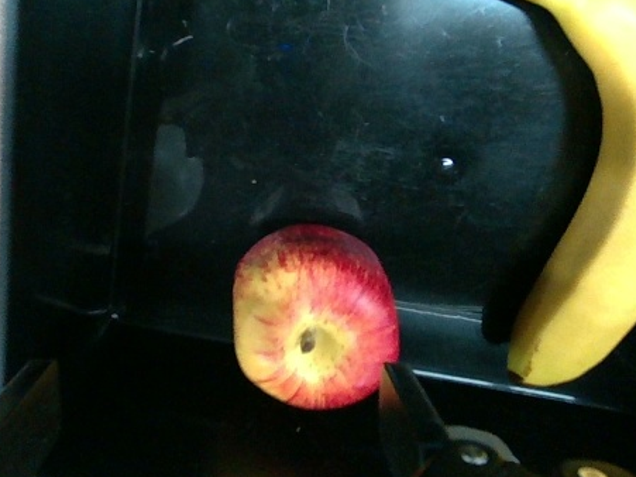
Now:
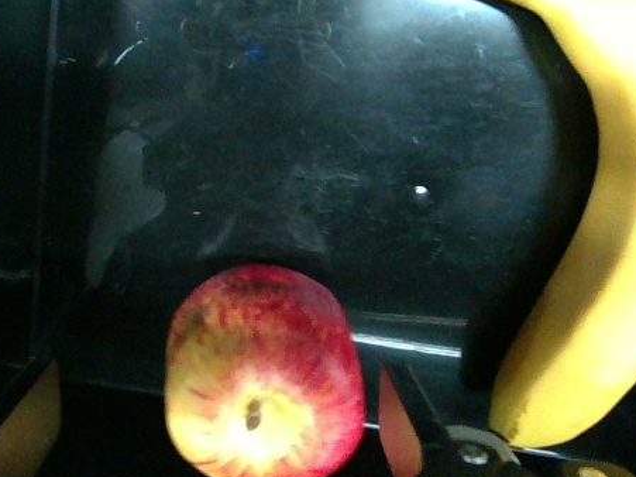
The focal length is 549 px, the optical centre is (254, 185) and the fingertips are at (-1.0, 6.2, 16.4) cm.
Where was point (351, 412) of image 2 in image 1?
[389, 339]
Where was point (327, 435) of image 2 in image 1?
[369, 357]
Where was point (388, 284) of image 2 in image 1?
[417, 244]
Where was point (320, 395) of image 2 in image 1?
[363, 323]
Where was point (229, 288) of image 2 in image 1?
[285, 240]
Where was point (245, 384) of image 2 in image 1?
[302, 314]
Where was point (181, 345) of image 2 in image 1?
[247, 283]
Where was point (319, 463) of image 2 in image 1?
[361, 382]
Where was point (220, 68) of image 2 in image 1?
[276, 57]
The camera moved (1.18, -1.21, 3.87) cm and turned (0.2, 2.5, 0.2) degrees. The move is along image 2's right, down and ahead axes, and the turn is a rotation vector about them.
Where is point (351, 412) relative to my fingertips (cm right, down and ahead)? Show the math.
Match in image 1: (389, 339)
Lens distortion: small
With the camera's turn undone = (389, 339) rotated by (-0.2, -2.5, -0.2) degrees = (365, 339)
Disparity in y = 339 − 412 = -73 px
Pixels from centre = 339 − 185 = 154 px
Depth = (focal length × move down − pixels from centre × move ahead) / disparity = (549 × (-1.21) − 154 × 3.87) / (-73) = (-664.29 − 595.98) / (-73) = -1260.27 / (-73) = 17.3 cm
Right of the camera = (x − centre x) × depth / focal length = (351 − 254) × 17.3 / 549 = 3.1 cm
Down from the camera = (y − centre y) × depth / focal length = (412 − 185) × 17.3 / 549 = 7.2 cm
Offset = (right, down, depth) − fingertips = (3.1, 7.2, 17.3) − (-1.0, 6.2, 16.4) = (4.1, 1.0, 0.9) cm
Between the fingers? maybe
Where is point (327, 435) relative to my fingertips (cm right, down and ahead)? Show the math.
Match in image 1: (369, 357)
Lens distortion: small
With the camera's turn undone = (369, 357) rotated by (-0.2, -2.5, -0.2) degrees = (345, 357)
Disparity in y = 357 − 435 = -78 px
Pixels from centre = 357 − 185 = 172 px
Depth = (focal length × move down − pixels from centre × move ahead) / disparity = (549 × (-1.21) − 172 × 3.87) / (-78) = (-664.29 − 665.64) / (-78) = -1329.93 / (-78) = 17.1 cm
Right of the camera = (x − centre x) × depth / focal length = (327 − 254) × 17.1 / 549 = 2.3 cm
Down from the camera = (y − centre y) × depth / focal length = (435 − 185) × 17.1 / 549 = 7.8 cm
Offset = (right, down, depth) − fingertips = (2.3, 7.8, 17.1) − (-1.0, 6.2, 16.4) = (3.3, 1.6, 0.7) cm
Between the fingers? maybe
